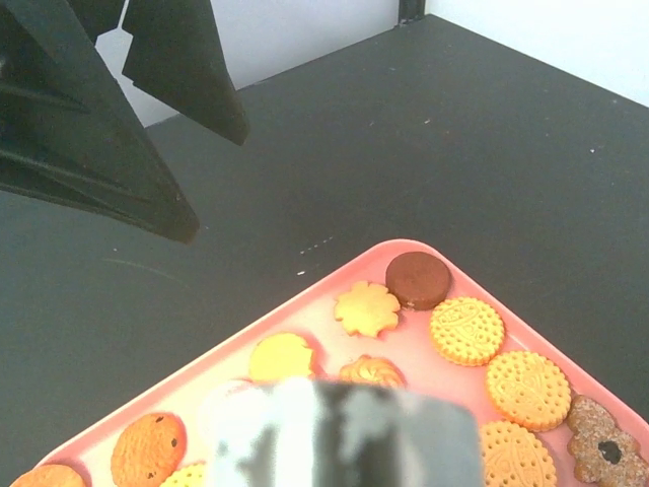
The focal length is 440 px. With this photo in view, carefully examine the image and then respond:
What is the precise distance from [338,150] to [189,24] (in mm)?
246

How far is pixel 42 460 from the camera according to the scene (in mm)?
260

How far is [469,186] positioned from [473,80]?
185 mm

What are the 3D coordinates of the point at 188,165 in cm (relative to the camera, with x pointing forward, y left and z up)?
(43.7, 13.6, 7.7)

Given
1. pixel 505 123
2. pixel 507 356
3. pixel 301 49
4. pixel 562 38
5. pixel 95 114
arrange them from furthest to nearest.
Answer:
pixel 301 49 → pixel 562 38 → pixel 505 123 → pixel 507 356 → pixel 95 114

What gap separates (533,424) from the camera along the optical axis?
0.790 feet

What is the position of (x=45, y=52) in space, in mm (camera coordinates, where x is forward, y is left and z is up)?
(124, 80, 55)

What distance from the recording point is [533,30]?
53.2 cm

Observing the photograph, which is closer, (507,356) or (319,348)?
(507,356)

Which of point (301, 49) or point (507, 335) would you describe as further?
point (301, 49)

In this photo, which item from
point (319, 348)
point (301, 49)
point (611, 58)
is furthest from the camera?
point (301, 49)

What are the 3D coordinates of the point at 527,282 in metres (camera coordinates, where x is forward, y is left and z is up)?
(0.316, -0.147, -0.028)

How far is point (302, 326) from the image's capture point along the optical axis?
304mm

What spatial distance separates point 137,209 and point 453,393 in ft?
0.684

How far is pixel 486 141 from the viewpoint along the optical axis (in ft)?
1.402

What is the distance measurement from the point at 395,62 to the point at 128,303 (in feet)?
1.371

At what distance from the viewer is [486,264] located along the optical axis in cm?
33.0

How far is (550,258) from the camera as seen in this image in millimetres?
329

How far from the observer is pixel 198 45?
8.18 inches

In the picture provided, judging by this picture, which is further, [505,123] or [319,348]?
[505,123]

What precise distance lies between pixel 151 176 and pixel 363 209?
0.797 ft

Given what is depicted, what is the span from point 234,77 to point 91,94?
460 mm

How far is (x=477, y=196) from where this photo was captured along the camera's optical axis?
1.242 ft
